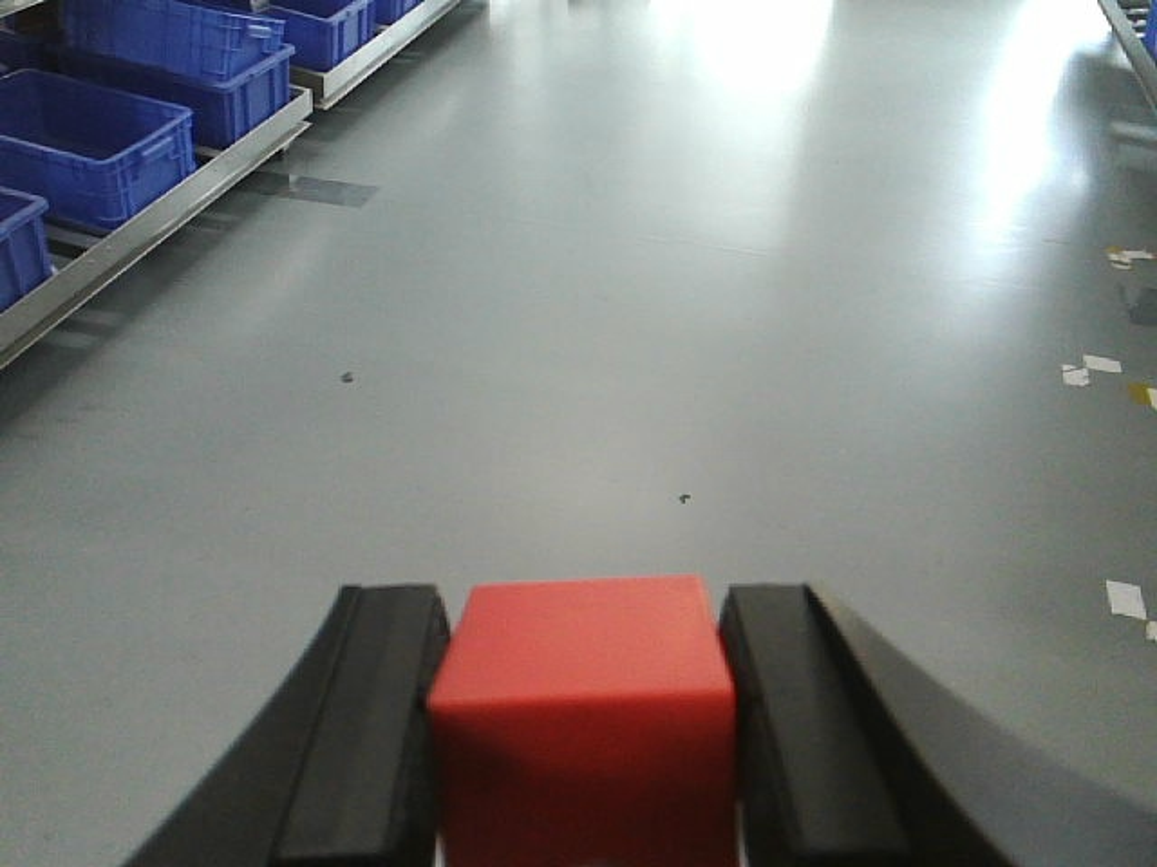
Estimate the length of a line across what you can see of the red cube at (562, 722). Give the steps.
True size ≈ 3.4 cm
Edges: (433, 724), (735, 721)
Size in pixels = sqrt((735 - 433)^2 + (724 - 721)^2) = 302 px
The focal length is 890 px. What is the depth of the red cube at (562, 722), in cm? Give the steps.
Distance from the camera = focal length * true size / size in pixels = 890 * 3.4 / 302 = 10.0 cm
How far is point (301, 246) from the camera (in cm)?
227.4
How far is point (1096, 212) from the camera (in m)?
2.404
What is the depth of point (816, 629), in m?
0.109
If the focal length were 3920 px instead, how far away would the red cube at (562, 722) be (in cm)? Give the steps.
Distance from the camera = focal length * true size / size in pixels = 3920 * 3.4 / 302 = 44.1 cm
